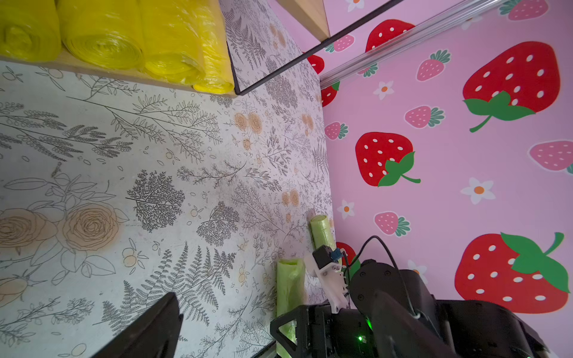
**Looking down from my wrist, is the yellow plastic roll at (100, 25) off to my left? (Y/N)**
Y.

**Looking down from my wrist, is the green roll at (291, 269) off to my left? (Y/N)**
N.

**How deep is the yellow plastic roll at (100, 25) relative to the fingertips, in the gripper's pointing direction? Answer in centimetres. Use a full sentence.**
The remaining forward travel before the fingers are even with the yellow plastic roll at (100, 25) is 12.8 centimetres.

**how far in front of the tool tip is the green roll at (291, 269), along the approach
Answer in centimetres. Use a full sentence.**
Along the tool axis, the green roll at (291, 269) sits beyond the tool tip by 18.5 centimetres.

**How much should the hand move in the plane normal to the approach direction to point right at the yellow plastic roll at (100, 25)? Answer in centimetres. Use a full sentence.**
In the tool frame, pointing the fingers straight at the yellow plastic roll at (100, 25) calls for a shift of 13.8 centimetres left and 12.2 centimetres up.

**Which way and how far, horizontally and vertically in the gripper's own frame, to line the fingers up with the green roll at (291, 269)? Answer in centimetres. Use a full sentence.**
The in-plane displacement from the gripper axis to the green roll at (291, 269) amounts to 2.0 centimetres right and 18.8 centimetres down.

